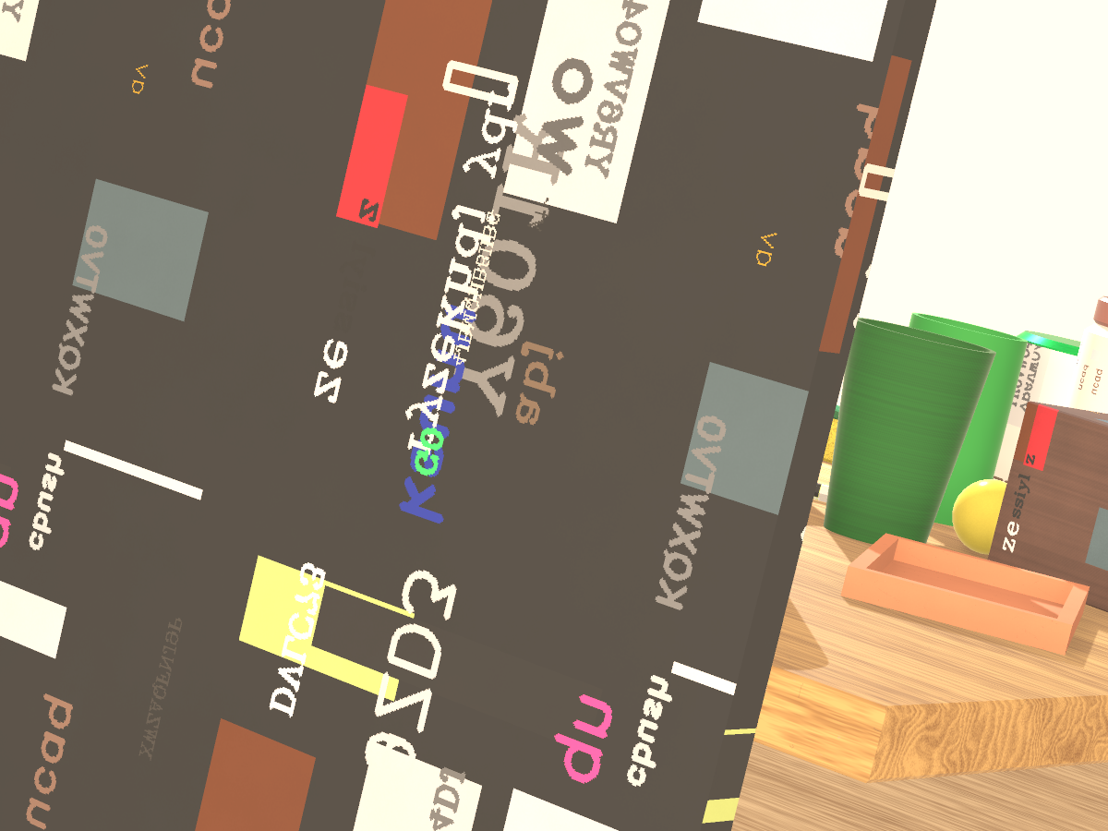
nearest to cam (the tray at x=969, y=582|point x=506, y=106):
Point x=506, y=106.
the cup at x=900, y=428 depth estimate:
1.69 m.
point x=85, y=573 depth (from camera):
1.31 m.
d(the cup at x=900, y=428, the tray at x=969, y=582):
0.10 m.
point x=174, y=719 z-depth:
1.28 m.
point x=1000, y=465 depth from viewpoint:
1.93 m.
